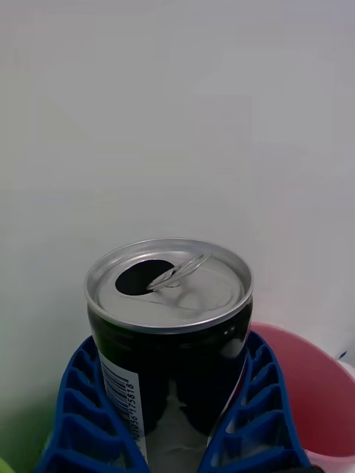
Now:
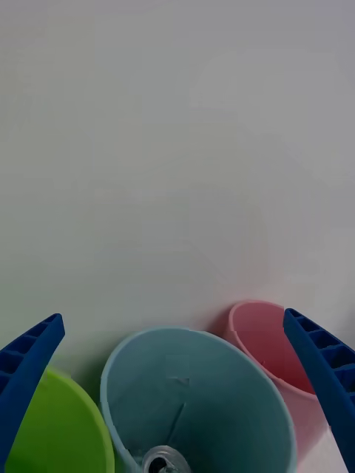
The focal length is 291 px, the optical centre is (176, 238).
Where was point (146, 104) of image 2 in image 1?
[75, 115]
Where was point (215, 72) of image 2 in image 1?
[167, 70]
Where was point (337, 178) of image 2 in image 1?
[339, 183]
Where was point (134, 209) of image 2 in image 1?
[80, 242]
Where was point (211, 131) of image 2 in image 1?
[171, 141]
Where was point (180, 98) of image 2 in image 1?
[121, 105]
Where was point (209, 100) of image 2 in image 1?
[163, 104]
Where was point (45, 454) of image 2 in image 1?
out of view
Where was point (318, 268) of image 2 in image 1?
[324, 282]
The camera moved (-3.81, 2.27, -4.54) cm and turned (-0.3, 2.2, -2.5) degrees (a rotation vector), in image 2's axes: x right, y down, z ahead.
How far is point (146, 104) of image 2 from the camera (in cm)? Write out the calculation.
Same point in image 1: (75, 115)
Lens distortion: small
Without the rotation = (75, 115) rotated by (0.3, -2.2, 2.5) degrees = (68, 107)
Disparity in x = 68 - 146 = -78 px
Pixels from centre = 68 - 176 = -108 px
Depth = (focal length · move right - pixels from centre · move ahead) / disparity = (291 · (-3.81) - (-108) · (-4.54)) / (-78) = (-1108.71 - 490.32) / (-78) = -1599.03 / (-78) = 20.5 cm
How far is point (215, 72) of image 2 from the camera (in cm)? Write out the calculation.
Same point in image 1: (167, 70)
Lens distortion: small
Without the rotation = (167, 70) rotated by (0.3, -2.2, 2.5) degrees = (163, 67)
Disparity in x = 163 - 215 = -52 px
Pixels from centre = 163 - 176 = -13 px
Depth = (focal length · move right - pixels from centre · move ahead) / disparity = (291 · (-3.81) - (-13) · (-4.54)) / (-52) = (-1108.71 - 59.02) / (-52) = -1167.73 / (-52) = 22.5 cm
